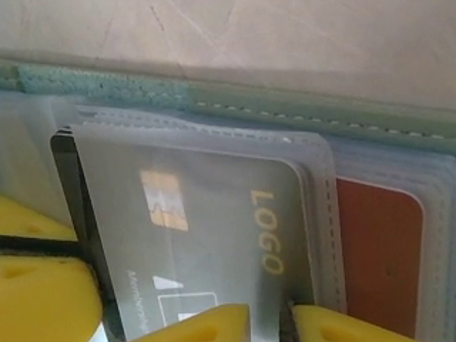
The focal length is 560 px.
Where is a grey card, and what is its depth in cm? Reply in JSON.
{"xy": [204, 220], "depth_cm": 9.5}
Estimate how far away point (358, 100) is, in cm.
8.3
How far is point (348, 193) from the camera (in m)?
0.09
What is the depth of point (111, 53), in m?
0.10
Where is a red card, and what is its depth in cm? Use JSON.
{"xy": [379, 255], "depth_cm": 8.7}
